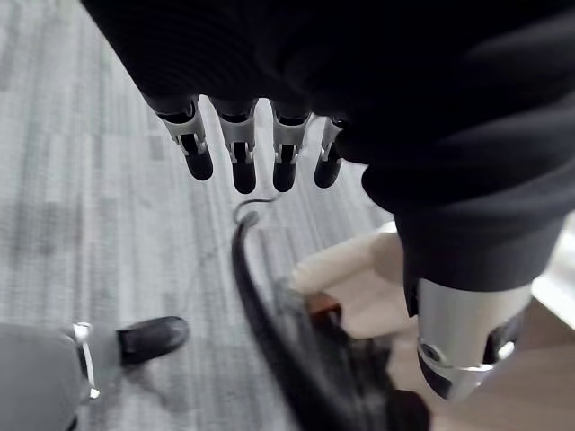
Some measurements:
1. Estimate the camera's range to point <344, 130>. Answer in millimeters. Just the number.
68
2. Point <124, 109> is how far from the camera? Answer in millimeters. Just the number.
759
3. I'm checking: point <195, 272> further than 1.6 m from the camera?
No
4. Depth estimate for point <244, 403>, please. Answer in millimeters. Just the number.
558
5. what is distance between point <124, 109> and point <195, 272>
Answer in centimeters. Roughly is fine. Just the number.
51
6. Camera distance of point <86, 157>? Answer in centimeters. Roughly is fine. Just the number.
67
